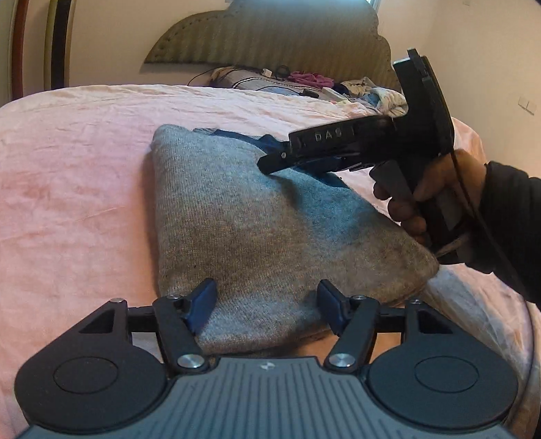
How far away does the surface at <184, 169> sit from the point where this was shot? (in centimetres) 19.7 centimetres or so.
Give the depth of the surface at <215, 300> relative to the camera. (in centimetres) I'd estimate 12.9 centimetres.
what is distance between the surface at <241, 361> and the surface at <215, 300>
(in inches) Looks like 2.9 inches.
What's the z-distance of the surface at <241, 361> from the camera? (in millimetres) 59 millimetres or so.
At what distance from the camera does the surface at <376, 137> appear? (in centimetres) I'd say 17.8 centimetres.
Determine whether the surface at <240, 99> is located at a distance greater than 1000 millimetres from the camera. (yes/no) no
